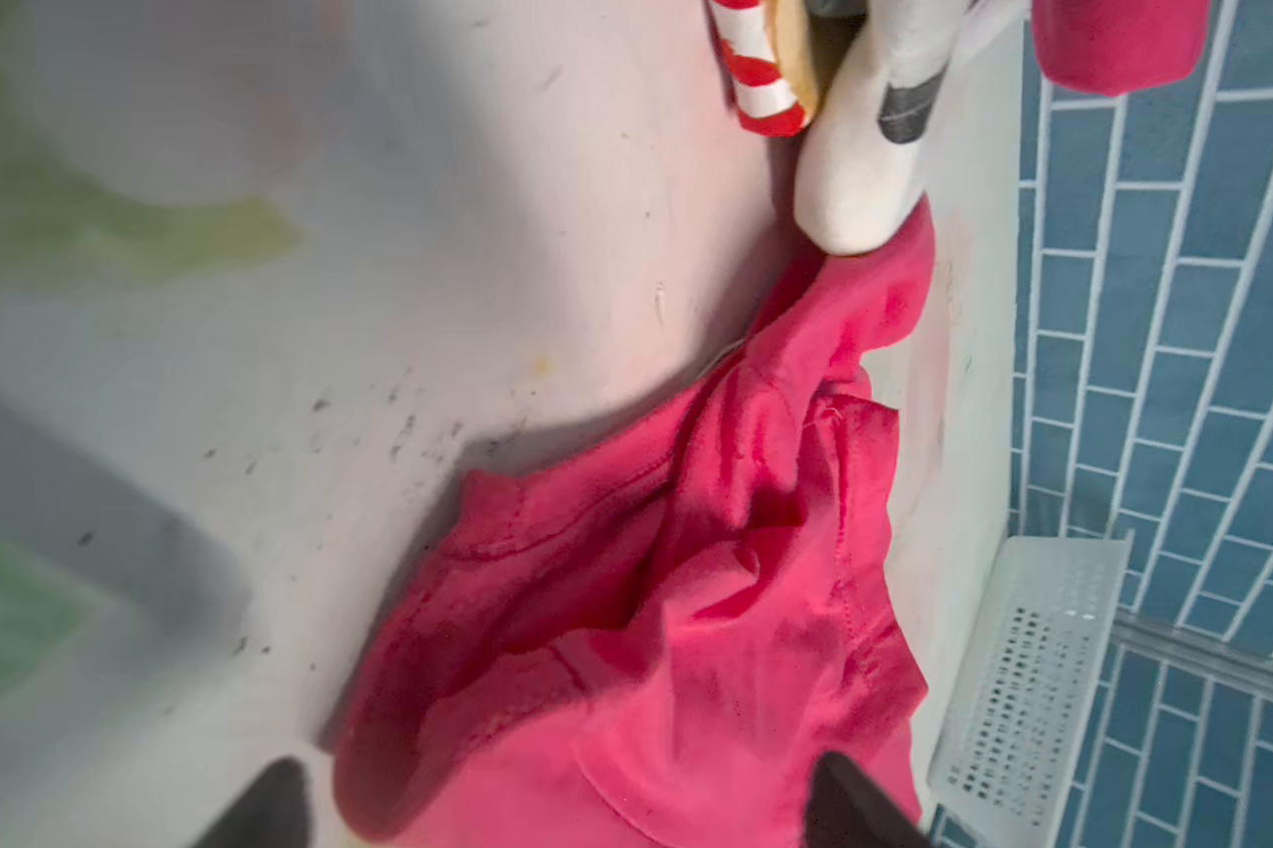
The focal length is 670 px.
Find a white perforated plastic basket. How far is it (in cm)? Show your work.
Position in the image: (1040, 639)
Edges: (982, 842), (1065, 538)
Apparent size = √((1065 − 982)² + (842 − 538)²) = 315 px
Real size ≈ 30.2 cm
Distance = focal length × real size / apparent size = 670 × 30.2 / 315 = 64.2 cm
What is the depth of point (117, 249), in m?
0.086
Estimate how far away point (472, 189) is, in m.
0.127
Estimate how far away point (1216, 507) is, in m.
0.643
